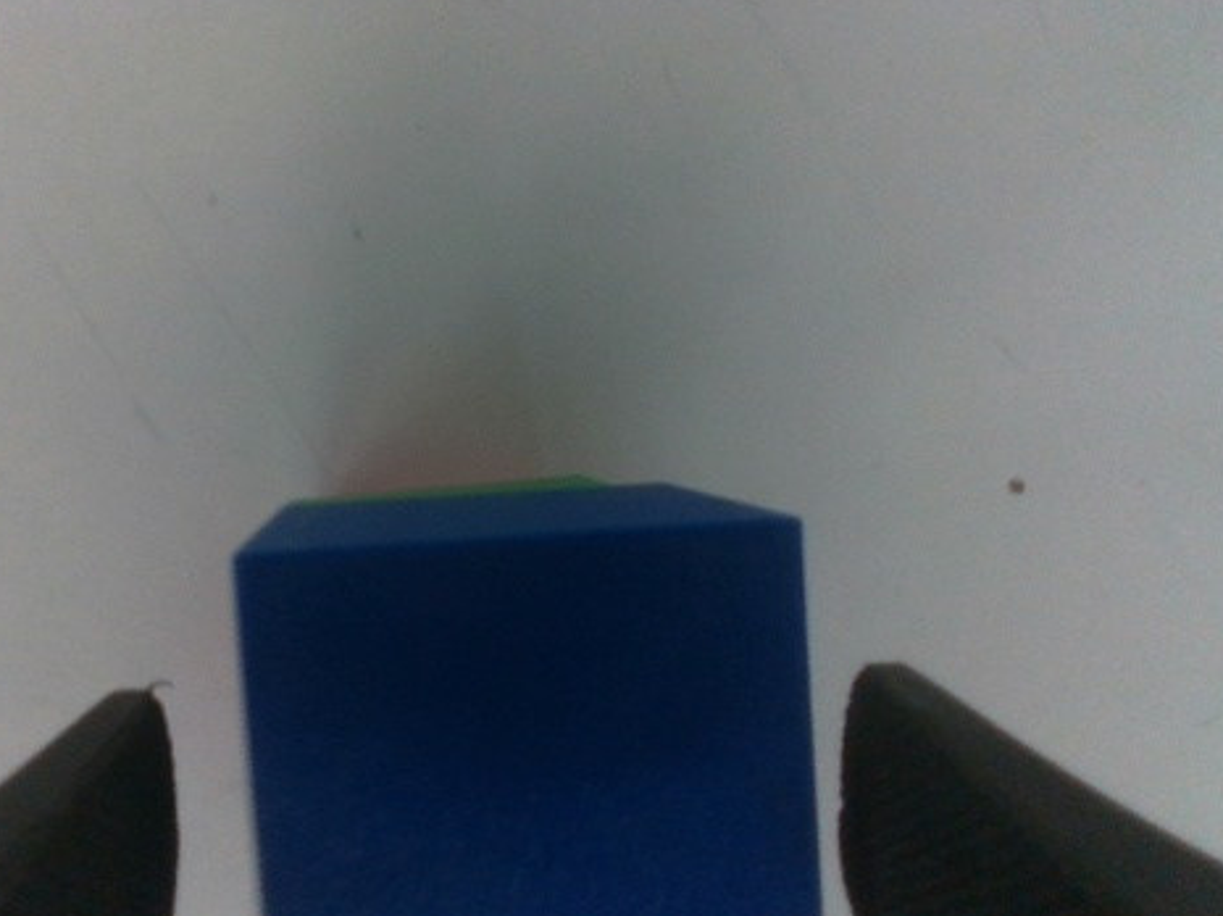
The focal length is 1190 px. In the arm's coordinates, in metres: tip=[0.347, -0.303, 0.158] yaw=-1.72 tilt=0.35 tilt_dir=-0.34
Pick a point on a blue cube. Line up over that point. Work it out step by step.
Blue cube: at (524, 712)
Where the gripper would land: (506, 712)
Offset right in the picture ≈ 0.002 m
Offset up in the picture ≈ 0.000 m
Picture right, in the arm's axes = (cos(yaw), sin(yaw)) = (cos(-1.72), sin(-1.72)) = (-0.149, -0.989)
Picture up, in the arm's axes = (-sin(yaw), cos(yaw)) = (0.989, -0.149)
Move = offset right × picture right + offset up × picture up = 0.002 × (-0.149, -0.989) + 0.000 × (0.989, -0.149) = (0.000, -0.002) m
Target = tip + move = (0.347, -0.303) + (0.000, -0.002) = (0.347, -0.305) m
Length of the move = √(0.000² + (-0.002)²) = 0.002 m
Lined up already (within 0.02 m)? 0.002 < 0.02, so yes
